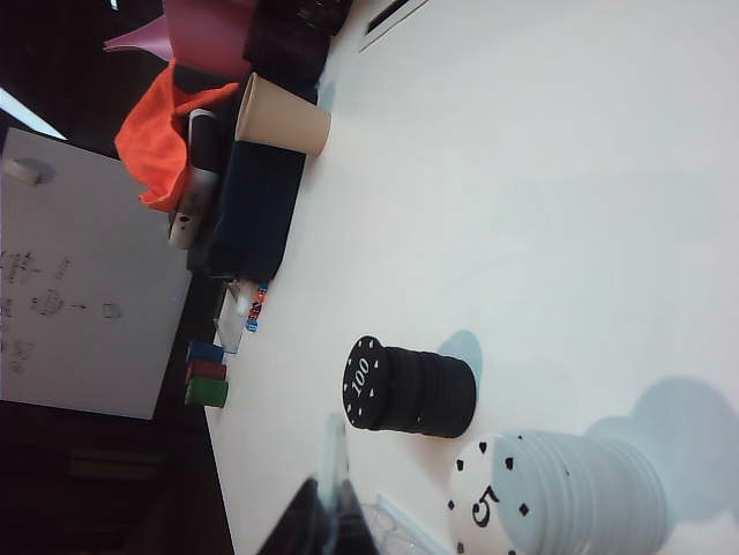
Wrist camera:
Along the camera's viewing axis, point (57, 214) is 1.8m out.
Subtracting the depth of point (318, 121) from that of point (120, 370) gives 1.4m.
The Euclidean distance from the paper cup at (281, 117) to point (120, 370) measures 1.7m.
